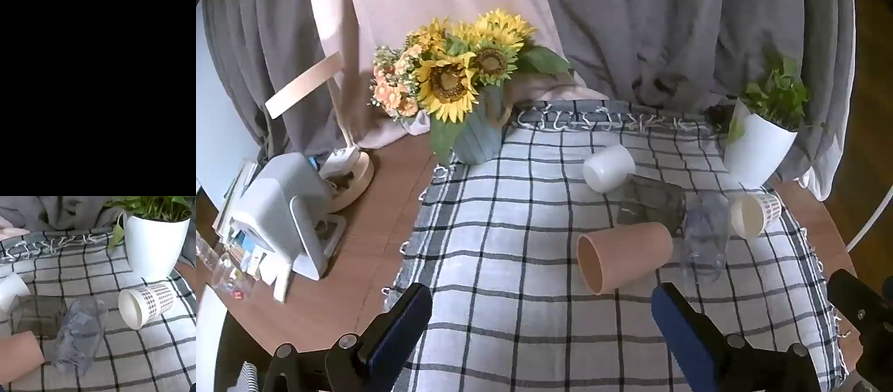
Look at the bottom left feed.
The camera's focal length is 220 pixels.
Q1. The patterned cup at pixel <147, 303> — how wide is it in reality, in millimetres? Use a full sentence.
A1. The physical width of the patterned cup at pixel <147, 303> comes out to 59 mm.

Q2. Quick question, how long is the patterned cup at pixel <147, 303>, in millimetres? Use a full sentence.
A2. Measured end to end, the patterned cup at pixel <147, 303> is approximately 107 mm.

